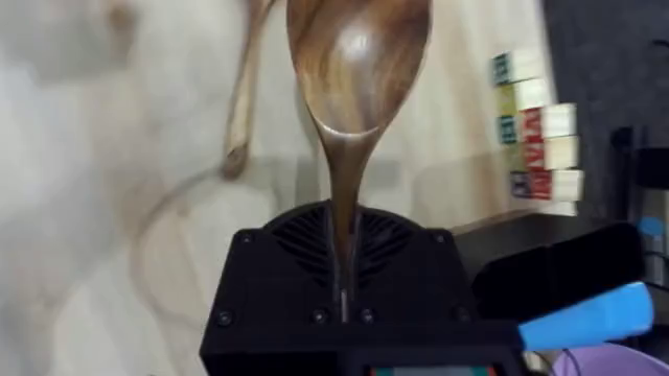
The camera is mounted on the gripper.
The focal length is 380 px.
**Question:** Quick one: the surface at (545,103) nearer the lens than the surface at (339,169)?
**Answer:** no

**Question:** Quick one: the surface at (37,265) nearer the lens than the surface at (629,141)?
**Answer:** yes

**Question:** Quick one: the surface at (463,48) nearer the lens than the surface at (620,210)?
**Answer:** yes

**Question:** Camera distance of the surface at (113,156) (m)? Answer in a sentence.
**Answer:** In camera coordinates, the surface at (113,156) has a depth of 0.329 metres.

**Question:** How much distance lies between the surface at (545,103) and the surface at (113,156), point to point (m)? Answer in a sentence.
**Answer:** Taking depth into account, the surface at (545,103) and the surface at (113,156) are 0.406 metres apart.

